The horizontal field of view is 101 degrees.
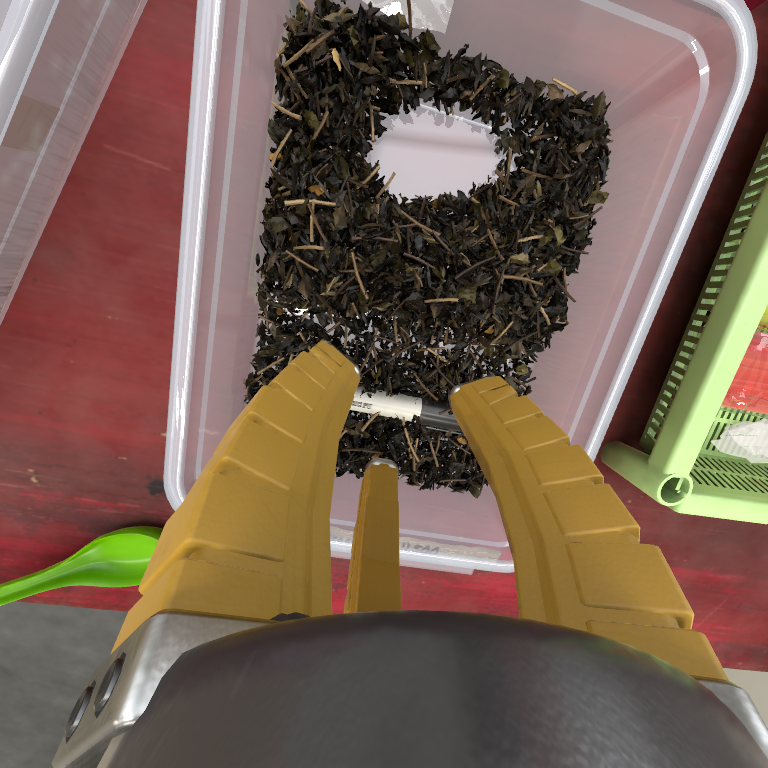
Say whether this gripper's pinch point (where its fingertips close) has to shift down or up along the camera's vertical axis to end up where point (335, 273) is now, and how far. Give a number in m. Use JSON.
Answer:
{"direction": "up", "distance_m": 0.077}

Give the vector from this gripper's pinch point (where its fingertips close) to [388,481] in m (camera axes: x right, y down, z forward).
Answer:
(-0.003, 0.027, 0.003)

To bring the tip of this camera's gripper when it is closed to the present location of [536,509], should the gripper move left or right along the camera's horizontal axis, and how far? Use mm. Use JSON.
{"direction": "right", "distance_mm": 29}

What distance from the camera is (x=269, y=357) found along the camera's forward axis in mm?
197

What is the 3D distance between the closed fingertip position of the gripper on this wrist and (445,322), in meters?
0.088

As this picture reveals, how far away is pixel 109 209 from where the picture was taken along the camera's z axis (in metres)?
0.181

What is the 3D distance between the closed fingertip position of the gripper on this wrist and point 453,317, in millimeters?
85

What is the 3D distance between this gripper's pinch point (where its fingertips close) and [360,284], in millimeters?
83

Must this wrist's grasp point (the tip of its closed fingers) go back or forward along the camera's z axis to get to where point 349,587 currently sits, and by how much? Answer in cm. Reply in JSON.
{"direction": "back", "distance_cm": 2.7}

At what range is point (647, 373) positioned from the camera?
23.3 centimetres

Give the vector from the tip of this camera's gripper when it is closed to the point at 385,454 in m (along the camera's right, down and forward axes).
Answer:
(-0.004, 0.034, 0.087)

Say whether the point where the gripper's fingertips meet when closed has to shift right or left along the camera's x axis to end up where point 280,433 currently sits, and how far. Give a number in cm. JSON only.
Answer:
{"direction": "left", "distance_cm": 2.8}

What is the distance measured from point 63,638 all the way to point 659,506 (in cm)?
185.3

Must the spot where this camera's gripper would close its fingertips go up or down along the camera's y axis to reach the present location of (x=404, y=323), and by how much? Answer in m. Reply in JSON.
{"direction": "up", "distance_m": 0.054}

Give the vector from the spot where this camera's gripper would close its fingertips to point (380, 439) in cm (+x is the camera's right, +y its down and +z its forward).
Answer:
(-0.8, 2.1, 7.5)

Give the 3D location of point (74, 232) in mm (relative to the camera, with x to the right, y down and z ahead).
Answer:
(-181, -88, 183)

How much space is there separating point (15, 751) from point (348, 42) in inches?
97.28

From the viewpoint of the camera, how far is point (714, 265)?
0.683 feet

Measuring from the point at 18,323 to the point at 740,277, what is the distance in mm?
424

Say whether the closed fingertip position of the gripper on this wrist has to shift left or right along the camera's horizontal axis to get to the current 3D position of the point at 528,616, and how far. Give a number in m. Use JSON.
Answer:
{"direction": "right", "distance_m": 0.020}
